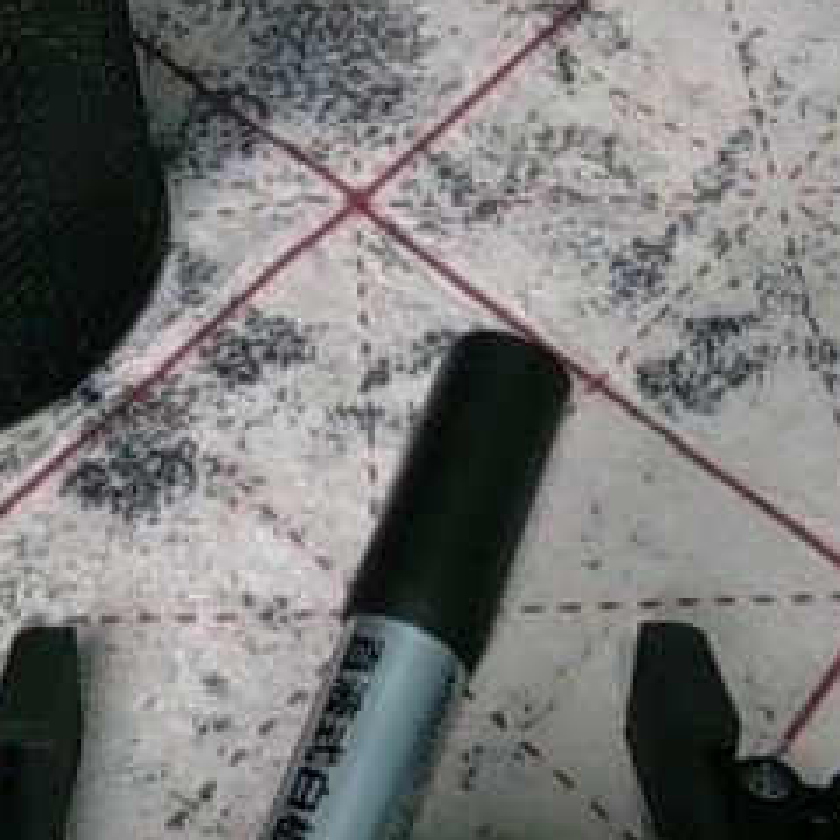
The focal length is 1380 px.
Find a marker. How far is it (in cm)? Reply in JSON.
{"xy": [435, 558], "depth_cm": 18.0}
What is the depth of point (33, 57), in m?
0.169
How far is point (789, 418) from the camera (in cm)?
20.7
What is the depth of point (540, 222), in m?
0.231
